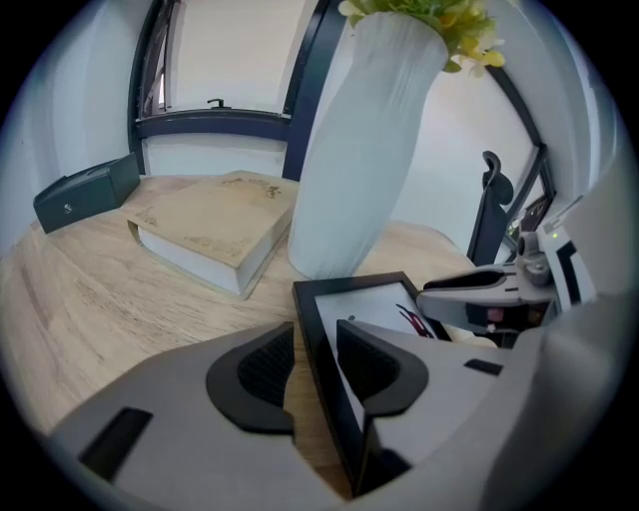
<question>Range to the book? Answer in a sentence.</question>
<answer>The picture puts the book at a depth of 11.0 cm.</answer>
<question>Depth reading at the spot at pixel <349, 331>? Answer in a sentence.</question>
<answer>Seen from the camera, the spot at pixel <349, 331> lies at a depth of 9.4 cm.</answer>
